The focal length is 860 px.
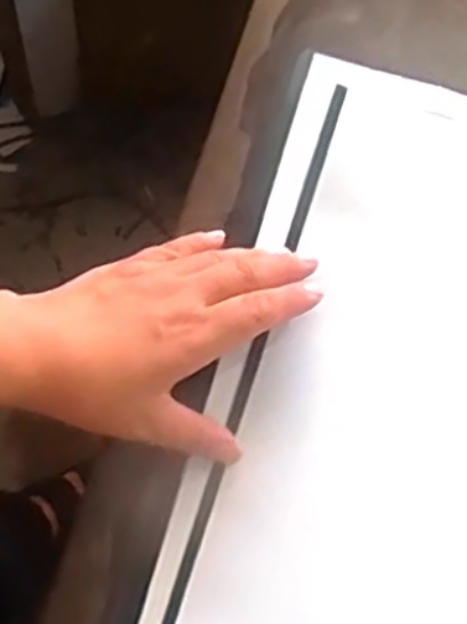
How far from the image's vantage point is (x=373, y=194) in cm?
50.5

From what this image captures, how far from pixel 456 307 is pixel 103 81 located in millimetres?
938

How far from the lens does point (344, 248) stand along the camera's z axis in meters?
0.50

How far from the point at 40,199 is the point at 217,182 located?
3.250 ft

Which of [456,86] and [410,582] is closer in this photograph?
[410,582]

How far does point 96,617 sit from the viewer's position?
0.42 metres

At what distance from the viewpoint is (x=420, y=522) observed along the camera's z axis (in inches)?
17.82

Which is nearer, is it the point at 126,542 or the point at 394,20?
the point at 126,542

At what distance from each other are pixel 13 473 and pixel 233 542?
0.85 metres

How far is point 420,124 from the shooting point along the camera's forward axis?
0.51 m

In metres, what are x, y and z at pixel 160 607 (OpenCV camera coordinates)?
(-0.037, 0.148, 0.431)

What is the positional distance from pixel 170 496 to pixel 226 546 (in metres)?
0.04

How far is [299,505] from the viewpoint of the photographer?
1.484 feet

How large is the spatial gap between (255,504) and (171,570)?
0.06m

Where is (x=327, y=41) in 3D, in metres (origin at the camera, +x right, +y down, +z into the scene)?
(0.056, -0.164, 0.530)

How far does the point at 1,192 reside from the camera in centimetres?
141.9

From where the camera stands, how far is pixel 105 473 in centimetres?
43.3

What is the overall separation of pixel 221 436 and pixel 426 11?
0.965ft

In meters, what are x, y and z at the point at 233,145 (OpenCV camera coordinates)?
(0.000, -0.096, 0.502)

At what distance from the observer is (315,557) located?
0.44 meters
